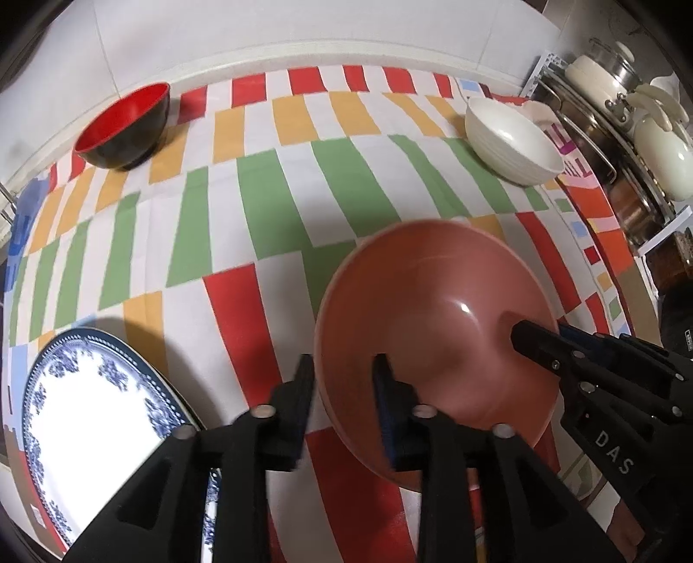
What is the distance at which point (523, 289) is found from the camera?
11.7 cm

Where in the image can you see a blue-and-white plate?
(87, 403)

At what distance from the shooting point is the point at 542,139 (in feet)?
0.67

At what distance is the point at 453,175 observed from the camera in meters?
0.21

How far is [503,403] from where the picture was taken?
0.12 metres

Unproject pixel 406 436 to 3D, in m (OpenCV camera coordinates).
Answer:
(0.019, 0.042, 0.070)

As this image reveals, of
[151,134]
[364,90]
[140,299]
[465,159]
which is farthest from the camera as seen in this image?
[364,90]

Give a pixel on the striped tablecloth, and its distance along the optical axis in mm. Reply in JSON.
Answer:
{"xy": [277, 207], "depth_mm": 173}

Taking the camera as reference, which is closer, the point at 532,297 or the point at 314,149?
the point at 532,297

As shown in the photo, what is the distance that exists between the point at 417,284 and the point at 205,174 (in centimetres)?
18.3

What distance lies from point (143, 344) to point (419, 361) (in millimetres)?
163

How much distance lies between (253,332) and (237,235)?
6.6 cm

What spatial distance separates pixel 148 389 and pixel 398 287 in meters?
0.14

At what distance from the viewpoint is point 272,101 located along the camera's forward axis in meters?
0.23

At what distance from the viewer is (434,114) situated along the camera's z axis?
25.0 centimetres

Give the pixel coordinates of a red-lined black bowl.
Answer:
[126,124]

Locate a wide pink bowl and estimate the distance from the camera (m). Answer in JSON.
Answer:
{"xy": [434, 312], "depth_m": 0.142}

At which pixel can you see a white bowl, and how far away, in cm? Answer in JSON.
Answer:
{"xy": [510, 139], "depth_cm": 22.7}

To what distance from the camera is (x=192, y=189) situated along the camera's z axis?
0.17 meters

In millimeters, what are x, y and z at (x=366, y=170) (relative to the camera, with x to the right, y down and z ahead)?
(18, -97, 194)

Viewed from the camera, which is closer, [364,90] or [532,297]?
[532,297]

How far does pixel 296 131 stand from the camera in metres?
0.21
